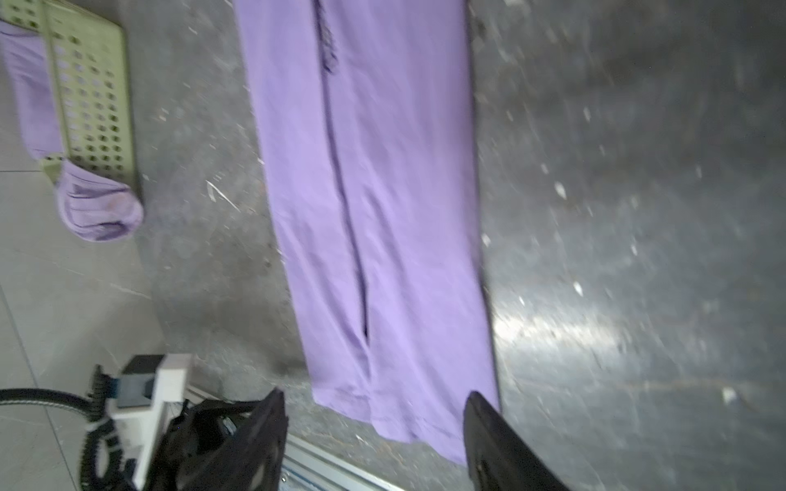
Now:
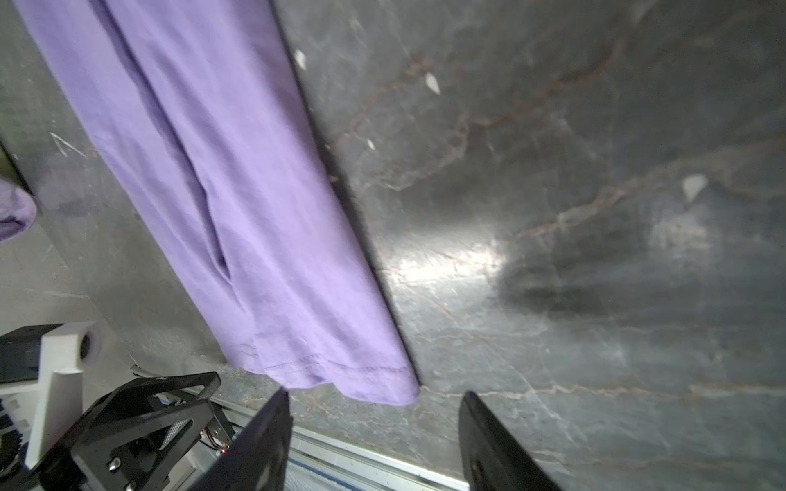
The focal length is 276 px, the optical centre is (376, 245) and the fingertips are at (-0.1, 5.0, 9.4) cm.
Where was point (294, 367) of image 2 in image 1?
[398, 423]
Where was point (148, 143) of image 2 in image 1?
[322, 231]
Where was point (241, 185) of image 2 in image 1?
[403, 288]
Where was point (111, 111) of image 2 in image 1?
[296, 201]
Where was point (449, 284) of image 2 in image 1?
[554, 399]
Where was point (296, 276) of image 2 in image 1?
[425, 358]
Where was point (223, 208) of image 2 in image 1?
[379, 296]
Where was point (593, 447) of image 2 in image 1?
out of view
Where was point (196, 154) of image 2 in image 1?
[371, 258]
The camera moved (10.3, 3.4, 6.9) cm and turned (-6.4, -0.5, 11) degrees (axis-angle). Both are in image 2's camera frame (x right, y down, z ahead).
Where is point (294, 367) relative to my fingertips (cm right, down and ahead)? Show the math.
Match in image 1: (398, 423)
Lens distortion: small
Without the rotation = (398, 423) rotated by (6.4, 0.5, -11) degrees = (428, 375)
Parallax in x = 428 − 294 = 134 px
Pixels from centre = 428 − 376 = 52 px
Depth = (focal length × move right − pixels from centre × move ahead) ÷ parallax = (276 × 10.3 − 52 × 6.9) ÷ 134 = (2842.8 − 358.8) ÷ 134 = 2484 ÷ 134 = 18.5 cm
Right of the camera ≈ -5.5 cm
Down from the camera ≈ 7.6 cm
From the fingertips = (right, down, depth) − fingertips = (-5.5, 7.6, 18.5) − (-0.1, 5.0, 9.4) = (-5.4, 2.6, 9.1) cm
Between the fingers? no
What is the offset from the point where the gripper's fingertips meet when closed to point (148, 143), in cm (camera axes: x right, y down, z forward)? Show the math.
Match in image 1: (322, 231)
Lens distortion: small
Without the rotation = (322, 231) rotated by (6.4, 0.5, -11) degrees = (319, 211)
Parallax in x = 319 − 148 = 171 px
Pixels from centre = 319 − 376 = -57 px
Depth = (focal length × move right − pixels from centre × move ahead) ÷ parallax = (276 × 10.3 − (-57) × 6.9) ÷ 171 = (2842.8 − (-393.3)) ÷ 171 = 3236.1 ÷ 171 = 18.9 cm
Right of the camera ≈ -15.6 cm
Down from the camera ≈ -6.6 cm
From the fingertips = (right, down, depth) − fingertips = (-15.6, -6.6, 18.9) − (-0.1, 5.0, 9.4) = (-15.5, -11.6, 9.5) cm
Between the fingers? no
